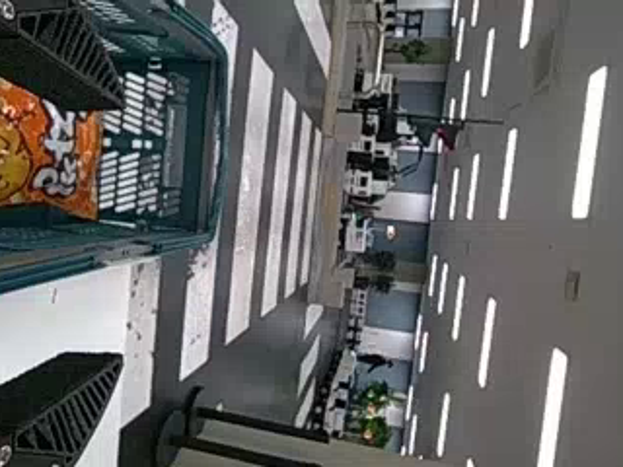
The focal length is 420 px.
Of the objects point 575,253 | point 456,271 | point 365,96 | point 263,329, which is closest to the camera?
point 575,253

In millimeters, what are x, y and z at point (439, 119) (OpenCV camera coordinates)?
(1798, -1625, 6123)

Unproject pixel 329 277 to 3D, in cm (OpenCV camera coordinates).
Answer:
(29.9, 74.8, 727.8)

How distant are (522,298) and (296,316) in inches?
110.60

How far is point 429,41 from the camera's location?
13590 millimetres

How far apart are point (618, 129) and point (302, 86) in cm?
290.4

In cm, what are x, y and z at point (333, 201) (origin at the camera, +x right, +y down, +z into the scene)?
(37.6, -56.7, 748.6)

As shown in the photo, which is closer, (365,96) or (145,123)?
(145,123)

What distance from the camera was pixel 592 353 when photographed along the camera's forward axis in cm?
327.7

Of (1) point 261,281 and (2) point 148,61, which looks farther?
(1) point 261,281

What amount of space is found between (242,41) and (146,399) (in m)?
2.298

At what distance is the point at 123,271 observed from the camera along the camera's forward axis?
552 millimetres

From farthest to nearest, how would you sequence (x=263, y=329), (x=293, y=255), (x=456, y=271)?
(x=456, y=271), (x=293, y=255), (x=263, y=329)

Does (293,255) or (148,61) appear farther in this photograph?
(293,255)

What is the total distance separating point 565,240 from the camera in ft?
13.128

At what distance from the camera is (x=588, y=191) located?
3654 millimetres

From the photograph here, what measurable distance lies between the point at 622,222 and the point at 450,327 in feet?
20.660

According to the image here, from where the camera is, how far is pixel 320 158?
640.3cm

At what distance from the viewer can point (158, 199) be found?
1.468 feet

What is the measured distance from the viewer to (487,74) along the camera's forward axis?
811.6 centimetres

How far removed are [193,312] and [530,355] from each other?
3636mm

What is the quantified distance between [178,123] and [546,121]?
5.334 meters

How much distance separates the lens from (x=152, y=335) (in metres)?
2.090
